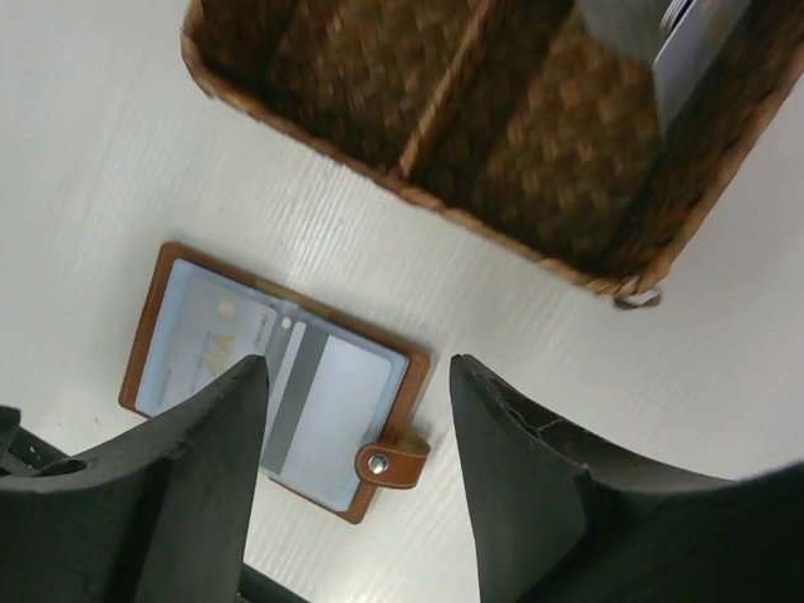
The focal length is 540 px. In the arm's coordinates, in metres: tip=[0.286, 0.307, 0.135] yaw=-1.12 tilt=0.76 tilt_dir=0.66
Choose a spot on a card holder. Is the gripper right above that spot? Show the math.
Card holder: at (386, 455)
Spot straight below the gripper: (410, 298)
Gap right in the picture ≈ -0.009 m
Gap up in the picture ≈ -0.076 m
Picture right, in the arm's axes = (cos(yaw), sin(yaw)) = (cos(-1.12), sin(-1.12)) = (0.436, -0.900)
Picture up, in the arm's axes = (-sin(yaw), cos(yaw)) = (0.900, 0.436)
Move = gap right × picture right + gap up × picture up = -0.009 × (0.436, -0.900) + (-0.076) × (0.900, 0.436) = (-0.072, -0.025) m
Goal = tip + move = (0.286, 0.307) + (-0.072, -0.025) = (0.214, 0.282) m
Distance to move = √((-0.072)² + (-0.025)²) = 0.076 m
Lined up (within 0.02 m)? 0.076 ≥ 0.02, so no
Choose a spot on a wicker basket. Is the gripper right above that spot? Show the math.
Wicker basket: at (548, 109)
Spot straight below the gripper: (410, 298)
Gap right in the picture ≈ 0.063 m
Gap up in the picture ≈ 0.088 m
Picture right, in the arm's axes = (cos(yaw), sin(yaw)) = (cos(-1.12), sin(-1.12)) = (0.436, -0.900)
Picture up, in the arm's axes = (-sin(yaw), cos(yaw)) = (0.900, 0.436)
Move = gap right × picture right + gap up × picture up = 0.063 × (0.436, -0.900) + 0.088 × (0.900, 0.436) = (0.107, -0.018) m
Goal = tip + move = (0.286, 0.307) + (0.107, -0.018) = (0.393, 0.289) m
Distance to move = √(0.107² + (-0.018)²) = 0.109 m
Lined up (within 0.02 m)? 0.109 ≥ 0.02, so no
